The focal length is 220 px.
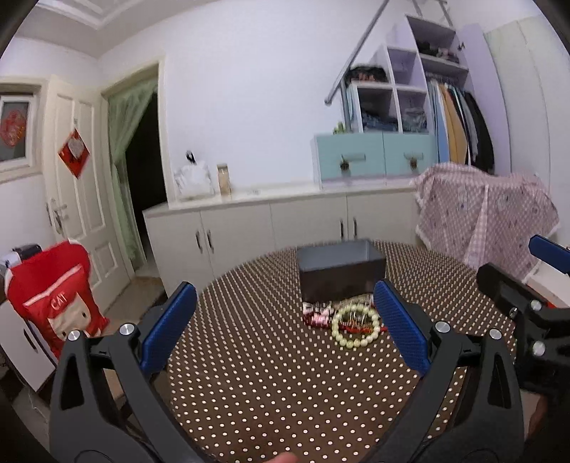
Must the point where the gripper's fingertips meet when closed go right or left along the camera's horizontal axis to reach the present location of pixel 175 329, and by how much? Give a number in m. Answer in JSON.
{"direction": "left", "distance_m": 0.049}

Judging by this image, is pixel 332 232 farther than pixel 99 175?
No

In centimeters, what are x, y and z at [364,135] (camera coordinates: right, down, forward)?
(41.2, -44.5, 105.1)

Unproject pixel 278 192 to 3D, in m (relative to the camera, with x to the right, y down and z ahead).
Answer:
(-0.045, -0.159, 1.230)

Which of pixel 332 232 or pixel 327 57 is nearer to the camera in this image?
pixel 332 232

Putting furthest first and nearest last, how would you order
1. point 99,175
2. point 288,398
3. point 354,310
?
point 99,175 > point 354,310 > point 288,398

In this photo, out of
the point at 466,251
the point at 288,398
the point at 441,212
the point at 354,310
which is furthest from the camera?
the point at 441,212

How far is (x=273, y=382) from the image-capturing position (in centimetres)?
19.7

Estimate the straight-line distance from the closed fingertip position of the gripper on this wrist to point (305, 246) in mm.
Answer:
279

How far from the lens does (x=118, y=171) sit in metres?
1.796

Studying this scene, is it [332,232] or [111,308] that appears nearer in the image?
[332,232]

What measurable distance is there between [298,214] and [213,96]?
1091mm

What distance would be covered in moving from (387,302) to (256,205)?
3.293ft

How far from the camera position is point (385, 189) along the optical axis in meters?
1.025

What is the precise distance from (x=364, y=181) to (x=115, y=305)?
2.143m

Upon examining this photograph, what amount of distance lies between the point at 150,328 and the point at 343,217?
105.6 centimetres

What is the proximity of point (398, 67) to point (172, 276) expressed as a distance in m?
2.018

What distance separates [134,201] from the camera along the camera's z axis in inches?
81.86

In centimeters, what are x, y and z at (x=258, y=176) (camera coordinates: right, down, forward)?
(-19.2, -30.5, 148.8)

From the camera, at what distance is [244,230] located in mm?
1106

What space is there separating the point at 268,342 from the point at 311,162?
1326 millimetres

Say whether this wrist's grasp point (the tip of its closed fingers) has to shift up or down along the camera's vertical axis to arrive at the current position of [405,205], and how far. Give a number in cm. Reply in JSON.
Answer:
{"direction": "up", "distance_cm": 11.5}

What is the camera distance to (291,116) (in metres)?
1.380

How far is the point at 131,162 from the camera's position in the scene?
1.886 meters

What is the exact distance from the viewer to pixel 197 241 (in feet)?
3.716

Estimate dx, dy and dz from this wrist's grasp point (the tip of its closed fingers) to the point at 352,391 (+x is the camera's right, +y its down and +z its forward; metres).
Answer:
(0.069, 0.143, 0.040)

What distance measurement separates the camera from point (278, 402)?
169mm
